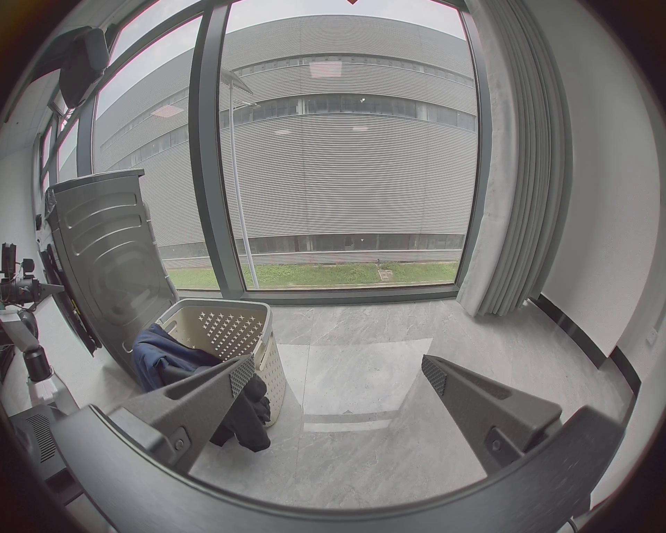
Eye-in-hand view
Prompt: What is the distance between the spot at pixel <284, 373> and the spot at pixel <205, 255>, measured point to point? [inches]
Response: 33.6 inches.

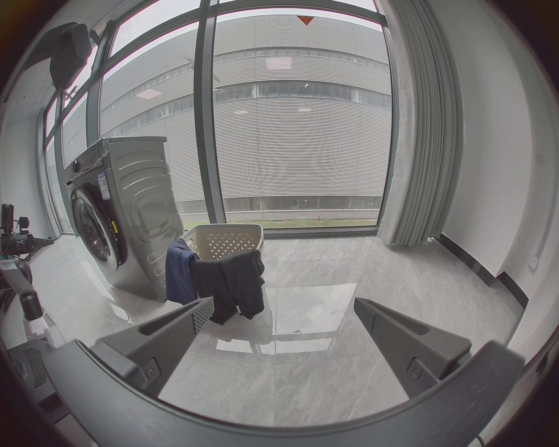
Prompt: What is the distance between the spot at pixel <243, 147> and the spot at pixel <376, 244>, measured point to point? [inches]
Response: 51.8 inches.

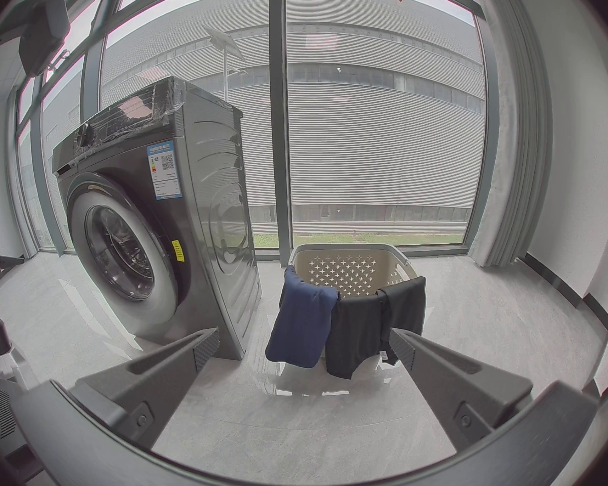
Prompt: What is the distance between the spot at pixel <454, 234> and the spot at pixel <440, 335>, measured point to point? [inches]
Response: 38.9 inches.

